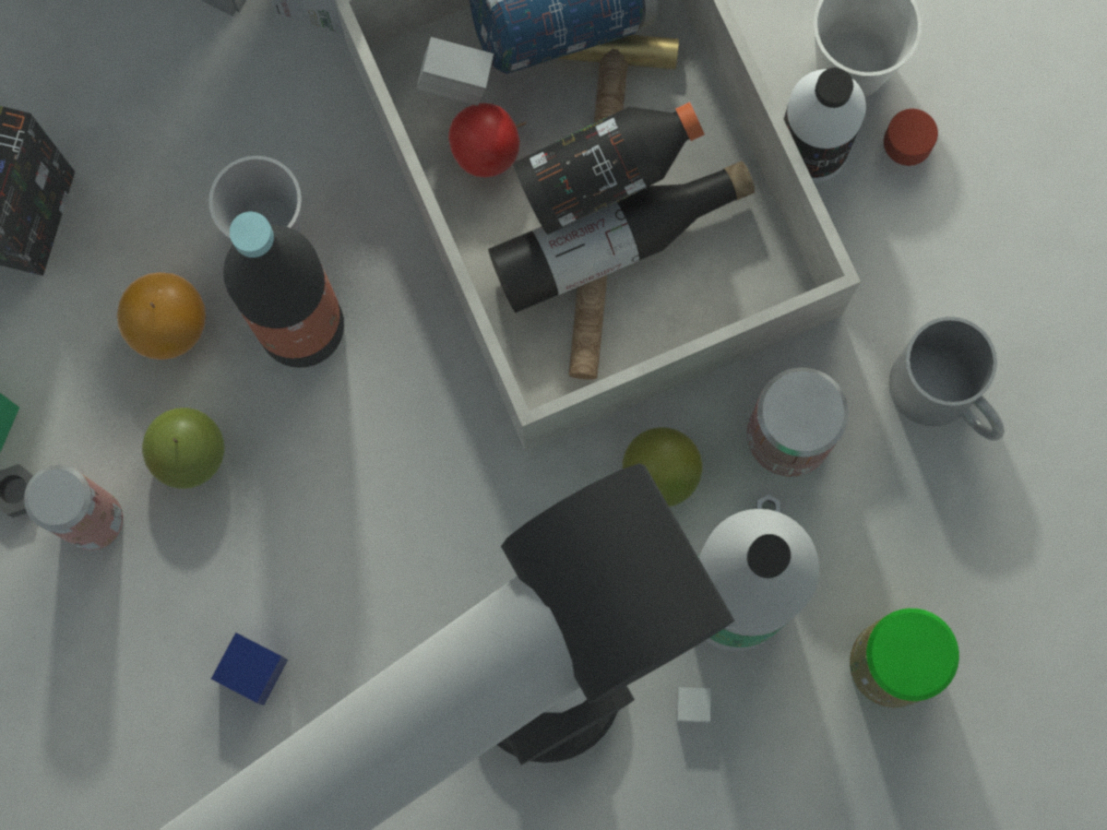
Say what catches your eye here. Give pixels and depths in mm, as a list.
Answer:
- cup (255, 193): 1844 mm
- can (797, 421): 1713 mm

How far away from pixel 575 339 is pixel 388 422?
0.578 ft

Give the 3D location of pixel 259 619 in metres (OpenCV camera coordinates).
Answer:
(-0.249, 0.173, 1.796)

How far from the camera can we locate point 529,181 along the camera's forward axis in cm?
174.6

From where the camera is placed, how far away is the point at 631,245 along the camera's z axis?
179.4 centimetres

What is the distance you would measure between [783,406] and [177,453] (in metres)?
0.503

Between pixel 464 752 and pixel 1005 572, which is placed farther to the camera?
pixel 1005 572

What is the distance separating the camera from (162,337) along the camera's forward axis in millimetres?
1780

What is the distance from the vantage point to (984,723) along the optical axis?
1.776 metres

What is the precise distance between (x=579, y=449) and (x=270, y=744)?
36.1 centimetres

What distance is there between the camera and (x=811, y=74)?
1.758 m

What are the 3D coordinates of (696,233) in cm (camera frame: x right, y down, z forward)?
(12.5, -15.9, 185.4)

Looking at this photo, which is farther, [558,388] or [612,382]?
[558,388]

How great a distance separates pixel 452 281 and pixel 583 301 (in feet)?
0.375

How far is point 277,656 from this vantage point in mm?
1747

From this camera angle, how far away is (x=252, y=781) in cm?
129.4

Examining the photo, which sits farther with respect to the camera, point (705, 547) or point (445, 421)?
point (445, 421)

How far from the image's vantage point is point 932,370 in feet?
6.000
